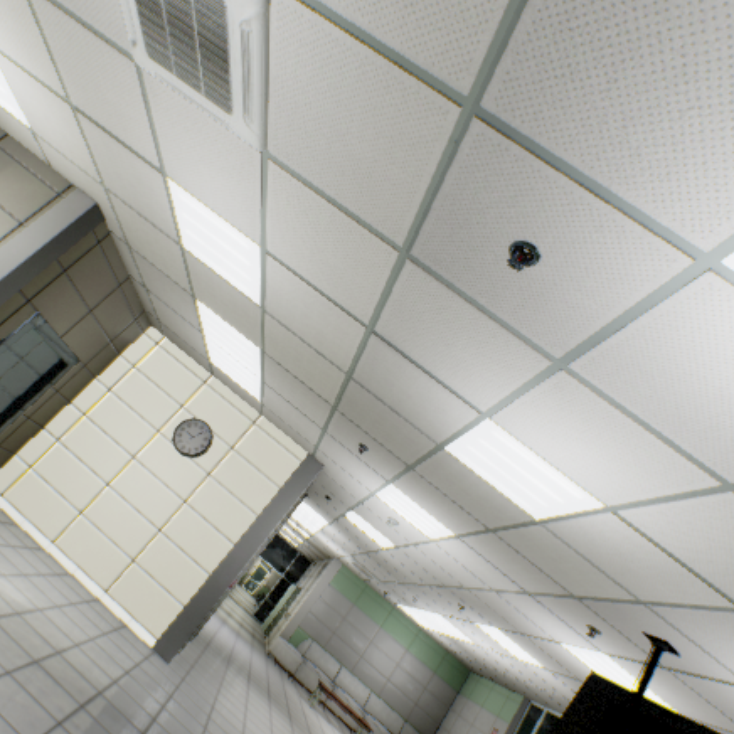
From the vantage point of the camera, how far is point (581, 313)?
253cm

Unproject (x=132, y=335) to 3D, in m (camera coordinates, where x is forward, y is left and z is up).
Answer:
(8.00, 3.64, 0.48)

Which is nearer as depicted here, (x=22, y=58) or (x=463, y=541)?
(x=22, y=58)

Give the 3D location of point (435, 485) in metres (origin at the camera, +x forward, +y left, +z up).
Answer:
(5.60, -0.67, -1.21)

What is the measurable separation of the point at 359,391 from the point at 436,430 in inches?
32.3

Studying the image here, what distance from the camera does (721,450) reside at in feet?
8.75

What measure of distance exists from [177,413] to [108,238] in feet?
9.58

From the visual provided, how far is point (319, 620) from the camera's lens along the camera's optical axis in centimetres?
1589

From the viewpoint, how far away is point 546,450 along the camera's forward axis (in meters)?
3.66

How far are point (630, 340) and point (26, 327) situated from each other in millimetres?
5947

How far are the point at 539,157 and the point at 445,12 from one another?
1.98 ft

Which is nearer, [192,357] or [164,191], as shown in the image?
[164,191]

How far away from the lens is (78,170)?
16.8ft

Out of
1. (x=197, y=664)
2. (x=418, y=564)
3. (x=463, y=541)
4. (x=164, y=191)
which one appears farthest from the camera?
(x=418, y=564)

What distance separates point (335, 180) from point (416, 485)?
3946mm

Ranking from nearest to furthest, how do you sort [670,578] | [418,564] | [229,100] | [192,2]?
[192,2], [229,100], [670,578], [418,564]

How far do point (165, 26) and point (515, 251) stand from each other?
6.80ft

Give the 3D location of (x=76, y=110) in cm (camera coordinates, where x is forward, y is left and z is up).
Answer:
(413, 234, 207)

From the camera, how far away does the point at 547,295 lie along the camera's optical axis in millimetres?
2566

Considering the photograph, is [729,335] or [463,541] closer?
[729,335]

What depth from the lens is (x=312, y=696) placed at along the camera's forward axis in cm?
1369

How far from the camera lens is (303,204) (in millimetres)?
3196

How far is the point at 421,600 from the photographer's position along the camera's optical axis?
12.0 metres
